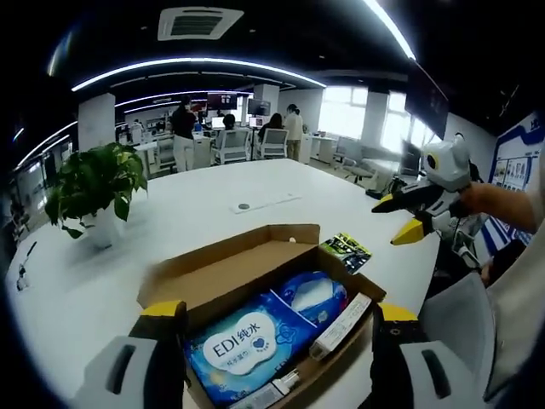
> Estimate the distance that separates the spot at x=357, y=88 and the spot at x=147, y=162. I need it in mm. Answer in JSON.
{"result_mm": 5321}
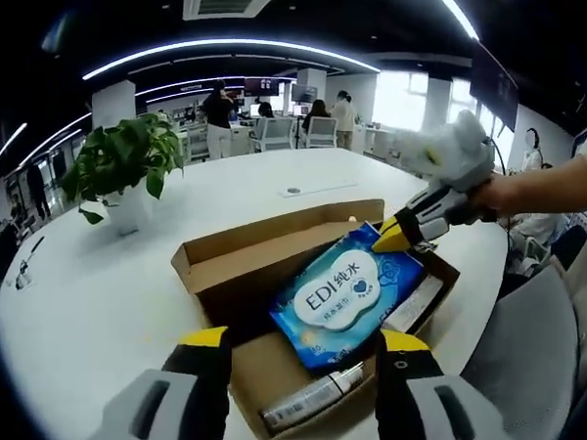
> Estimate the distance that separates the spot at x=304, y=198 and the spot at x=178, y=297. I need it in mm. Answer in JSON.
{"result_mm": 422}
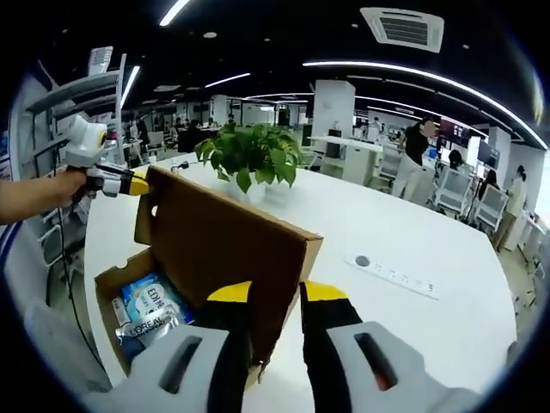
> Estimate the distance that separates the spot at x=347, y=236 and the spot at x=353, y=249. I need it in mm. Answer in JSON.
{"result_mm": 62}
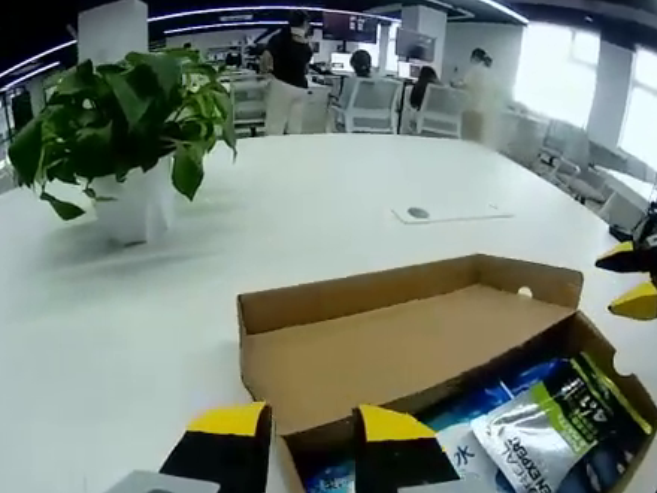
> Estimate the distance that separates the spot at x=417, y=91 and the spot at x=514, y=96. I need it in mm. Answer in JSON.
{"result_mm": 2664}
